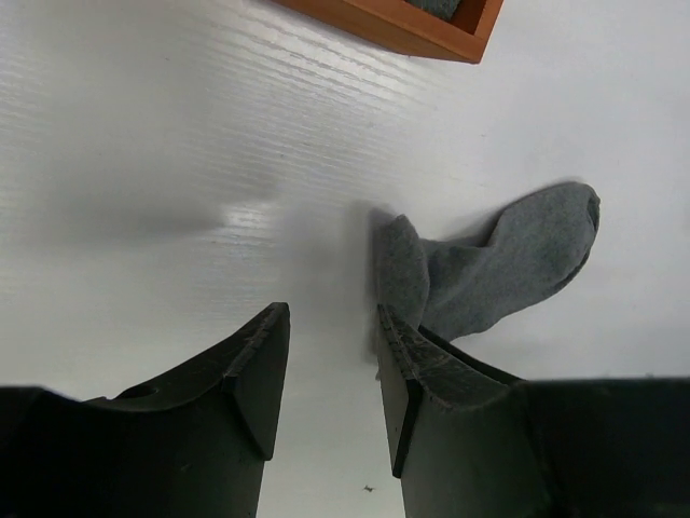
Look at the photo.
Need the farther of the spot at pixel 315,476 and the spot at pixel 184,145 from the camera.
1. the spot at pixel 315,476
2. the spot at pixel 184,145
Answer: 1
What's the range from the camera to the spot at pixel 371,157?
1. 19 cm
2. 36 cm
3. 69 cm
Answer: 1
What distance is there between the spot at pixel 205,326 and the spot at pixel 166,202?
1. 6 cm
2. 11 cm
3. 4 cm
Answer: 1
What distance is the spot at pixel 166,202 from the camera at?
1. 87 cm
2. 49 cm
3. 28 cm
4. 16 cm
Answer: 4
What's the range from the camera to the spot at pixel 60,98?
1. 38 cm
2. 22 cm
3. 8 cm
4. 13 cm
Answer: 4
